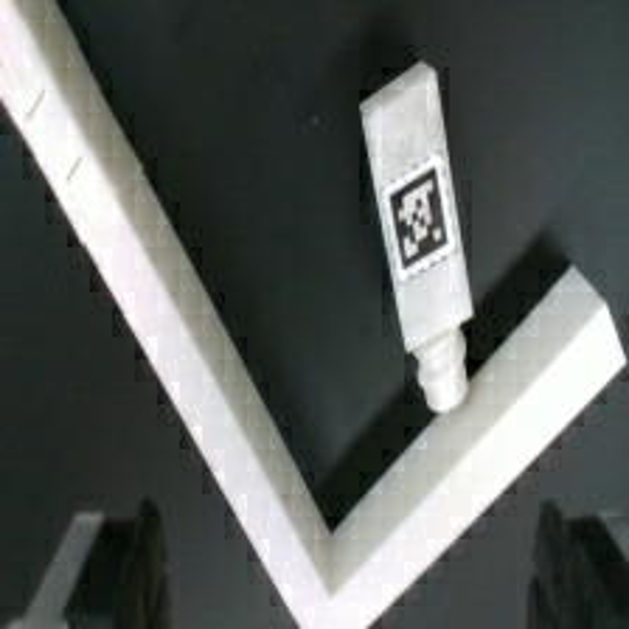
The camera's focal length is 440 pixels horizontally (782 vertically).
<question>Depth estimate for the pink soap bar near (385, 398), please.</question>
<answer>I can't answer that: there isn't a pink soap bar in the photo.</answer>
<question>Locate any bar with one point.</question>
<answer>(197, 338)</answer>
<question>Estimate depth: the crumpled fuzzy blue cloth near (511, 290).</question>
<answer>I can't see the crumpled fuzzy blue cloth here.</answer>
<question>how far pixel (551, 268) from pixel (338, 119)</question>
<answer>4.4 in.</answer>
